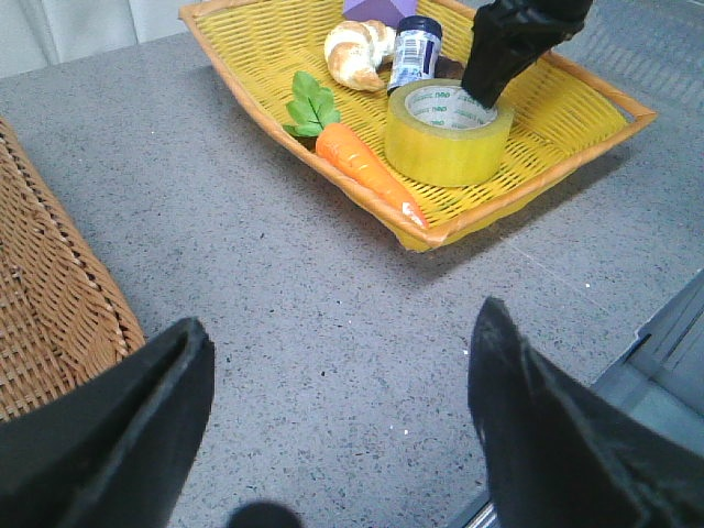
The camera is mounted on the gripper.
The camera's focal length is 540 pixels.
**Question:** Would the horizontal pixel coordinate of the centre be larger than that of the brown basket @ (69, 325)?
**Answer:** yes

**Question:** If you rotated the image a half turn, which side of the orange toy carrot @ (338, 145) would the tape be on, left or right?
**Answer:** left

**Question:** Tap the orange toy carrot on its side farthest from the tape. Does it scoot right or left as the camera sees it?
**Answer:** right

